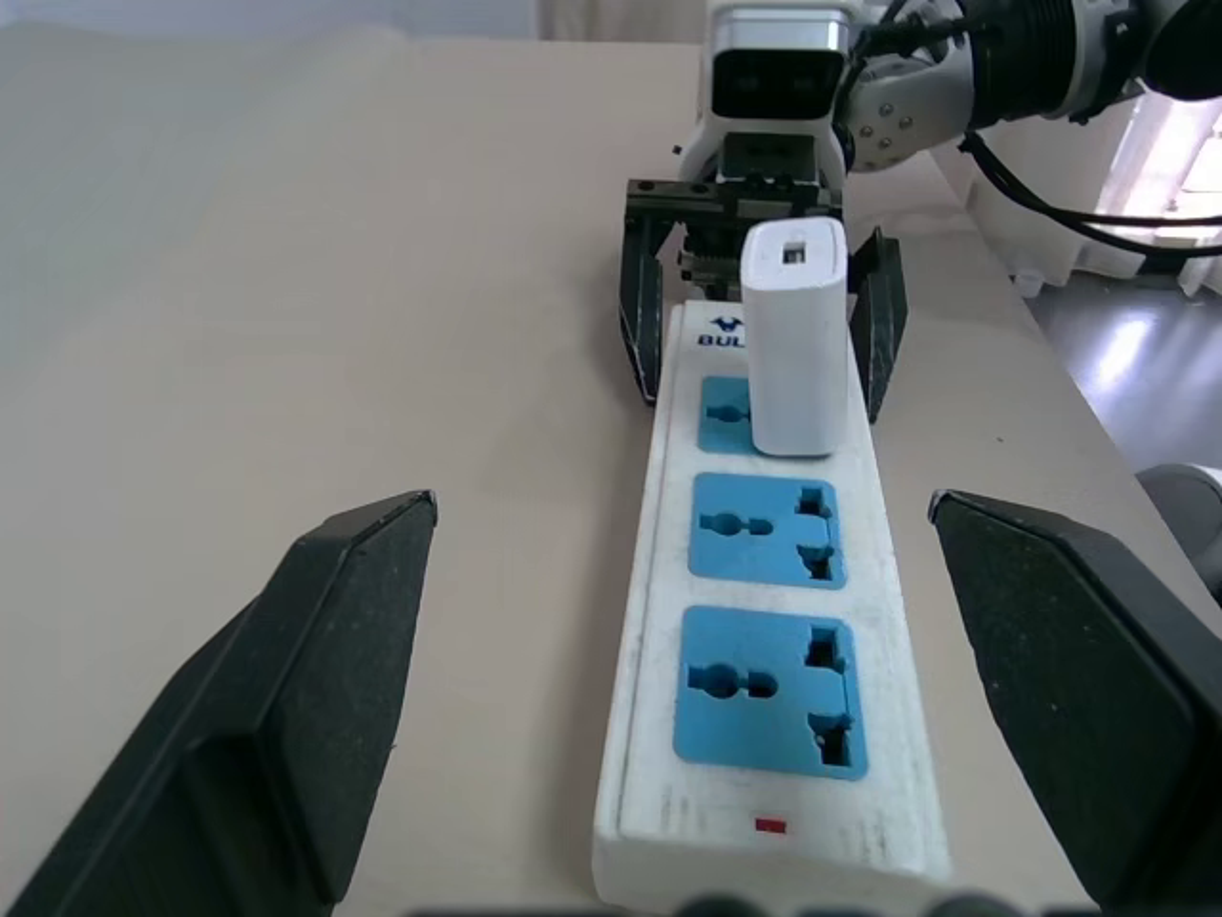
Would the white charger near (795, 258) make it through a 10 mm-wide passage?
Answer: no
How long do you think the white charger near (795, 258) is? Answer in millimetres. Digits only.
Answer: 57
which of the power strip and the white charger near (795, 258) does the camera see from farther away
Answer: white charger
